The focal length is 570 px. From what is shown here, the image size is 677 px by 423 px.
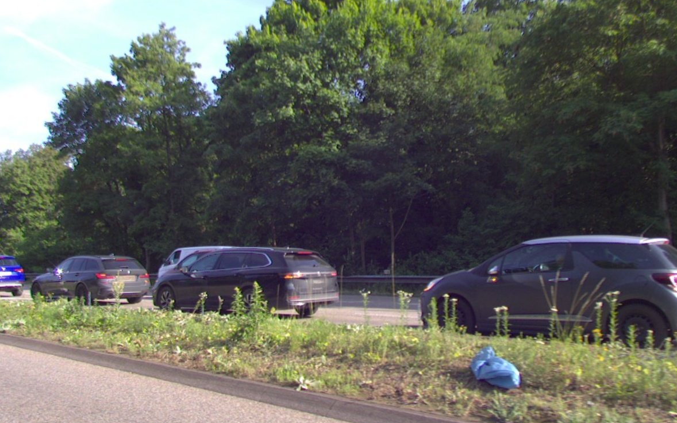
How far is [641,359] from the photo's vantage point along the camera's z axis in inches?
202

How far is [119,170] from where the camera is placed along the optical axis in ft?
131

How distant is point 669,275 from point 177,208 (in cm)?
3437

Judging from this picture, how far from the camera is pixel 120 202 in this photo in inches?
1589

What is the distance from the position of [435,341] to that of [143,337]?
5.21 m

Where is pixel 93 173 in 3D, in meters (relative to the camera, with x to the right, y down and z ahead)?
(-17.21, -2.55, 40.38)

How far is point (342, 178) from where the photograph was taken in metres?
25.6

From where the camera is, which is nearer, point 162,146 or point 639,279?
point 639,279

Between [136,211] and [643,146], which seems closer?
[643,146]

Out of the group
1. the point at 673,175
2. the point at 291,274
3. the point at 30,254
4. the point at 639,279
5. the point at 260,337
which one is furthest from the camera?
the point at 30,254

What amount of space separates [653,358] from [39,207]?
68.7 metres

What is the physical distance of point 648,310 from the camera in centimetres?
675

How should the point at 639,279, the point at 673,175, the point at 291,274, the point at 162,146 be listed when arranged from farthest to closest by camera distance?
the point at 162,146 > the point at 673,175 > the point at 291,274 > the point at 639,279

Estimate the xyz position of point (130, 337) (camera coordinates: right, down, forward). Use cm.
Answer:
(-358, 212, 972)

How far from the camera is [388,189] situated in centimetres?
2425

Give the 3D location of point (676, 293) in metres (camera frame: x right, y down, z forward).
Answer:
(3.93, 0.93, 6.67)

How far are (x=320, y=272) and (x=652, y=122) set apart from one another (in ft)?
43.9

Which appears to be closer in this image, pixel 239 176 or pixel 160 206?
pixel 239 176

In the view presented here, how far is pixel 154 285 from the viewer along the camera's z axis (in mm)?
13325

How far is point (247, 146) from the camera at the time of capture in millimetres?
27576

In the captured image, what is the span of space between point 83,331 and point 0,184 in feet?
213

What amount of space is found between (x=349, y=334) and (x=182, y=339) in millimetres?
2934

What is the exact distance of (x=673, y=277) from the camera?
666cm
